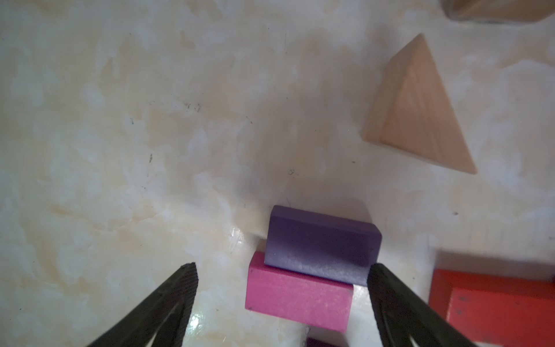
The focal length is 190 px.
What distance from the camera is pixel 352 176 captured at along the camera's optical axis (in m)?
0.11

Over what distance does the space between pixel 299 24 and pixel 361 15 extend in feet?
0.11

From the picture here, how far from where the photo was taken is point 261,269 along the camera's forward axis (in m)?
0.11

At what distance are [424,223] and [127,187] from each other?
0.625ft

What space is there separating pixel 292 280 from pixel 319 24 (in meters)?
0.13

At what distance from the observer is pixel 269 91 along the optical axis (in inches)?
4.44

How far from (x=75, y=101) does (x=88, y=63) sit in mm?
26

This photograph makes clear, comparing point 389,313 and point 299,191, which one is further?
point 299,191

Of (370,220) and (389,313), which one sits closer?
(389,313)

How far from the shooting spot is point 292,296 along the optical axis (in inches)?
4.44

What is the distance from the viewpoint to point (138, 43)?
0.12m

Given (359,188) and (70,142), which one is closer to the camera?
(359,188)

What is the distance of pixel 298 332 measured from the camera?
0.435ft

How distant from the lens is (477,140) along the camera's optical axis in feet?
0.34

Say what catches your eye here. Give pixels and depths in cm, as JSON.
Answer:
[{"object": "magenta block", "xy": [297, 297], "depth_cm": 11.3}, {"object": "purple block", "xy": [321, 249], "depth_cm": 10.7}]

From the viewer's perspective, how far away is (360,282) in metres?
0.11

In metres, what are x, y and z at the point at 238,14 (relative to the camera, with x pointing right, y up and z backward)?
(-0.023, 0.080, -0.109)

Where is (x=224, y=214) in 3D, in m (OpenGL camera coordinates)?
(-0.036, -0.029, -0.127)
